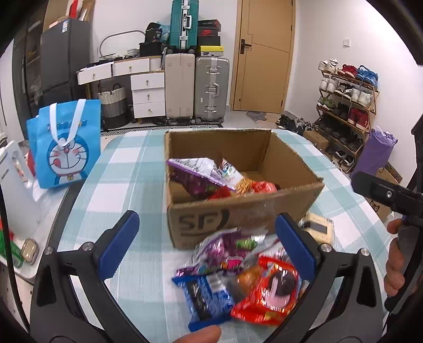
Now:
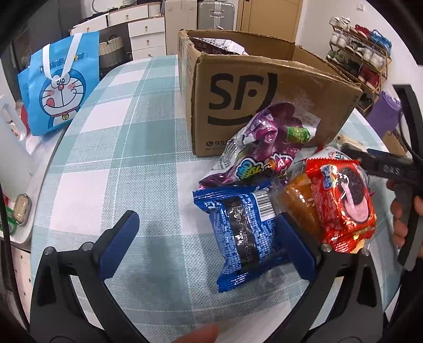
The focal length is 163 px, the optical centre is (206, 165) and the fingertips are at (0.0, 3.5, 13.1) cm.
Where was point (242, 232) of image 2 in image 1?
[199, 300]
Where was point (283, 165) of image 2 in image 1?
[234, 264]
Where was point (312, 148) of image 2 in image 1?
[275, 235]
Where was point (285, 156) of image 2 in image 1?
[236, 258]
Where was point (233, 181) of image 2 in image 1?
[197, 274]
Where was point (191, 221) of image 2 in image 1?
[172, 293]
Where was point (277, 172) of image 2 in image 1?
[229, 269]
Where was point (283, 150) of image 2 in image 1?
[236, 253]
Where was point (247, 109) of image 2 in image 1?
[207, 228]
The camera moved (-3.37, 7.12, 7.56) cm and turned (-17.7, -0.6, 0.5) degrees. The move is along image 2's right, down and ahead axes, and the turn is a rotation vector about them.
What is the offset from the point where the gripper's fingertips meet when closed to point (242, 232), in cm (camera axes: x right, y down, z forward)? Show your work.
In image 1: (199, 300)
Lens distortion: too large to triangulate
Depth by eye ≈ 11.2 cm
Right of the camera ≈ 2.7 cm
Down from the camera ≈ 5.0 cm
From the fingertips = (right, down, depth) − fingertips = (2.7, 5.0, 11.2) − (0.0, 3.5, 13.1) = (2.7, 1.5, -1.9) cm
Between the fingers? maybe
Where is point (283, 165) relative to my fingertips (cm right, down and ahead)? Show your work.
In image 1: (234, 264)
Lens distortion: noticeable, but triangulation still works here
Without the rotation = (234, 264) rotated by (17.7, 0.6, -0.5) degrees = (233, 204)
Shift in x = 233 − 283 = -50 px
Pixels from centre = 233 − 206 = 27 px
Depth = (focal length × move right − pixels from centre × move ahead) ÷ shift = (163 × (-3.37) − 27 × 7.56) ÷ (-50) = (-549.31 − 204.12) ÷ (-50) = -753.43 ÷ (-50) = 15.1 cm
Right of the camera ≈ 7.7 cm
Down from the camera ≈ 0.0 cm
From the fingertips = (right, down, depth) − fingertips = (7.7, 0.0, 15.1) − (0.0, 3.5, 13.1) = (7.7, -3.5, 2.0) cm
Between the fingers? no
